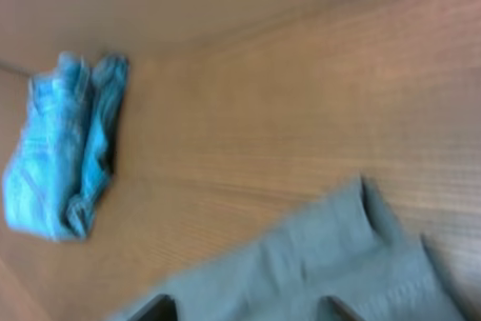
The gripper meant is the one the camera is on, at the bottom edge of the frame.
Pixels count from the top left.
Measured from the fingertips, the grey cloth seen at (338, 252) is 13.5 cm away.
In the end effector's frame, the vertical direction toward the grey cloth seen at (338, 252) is down.
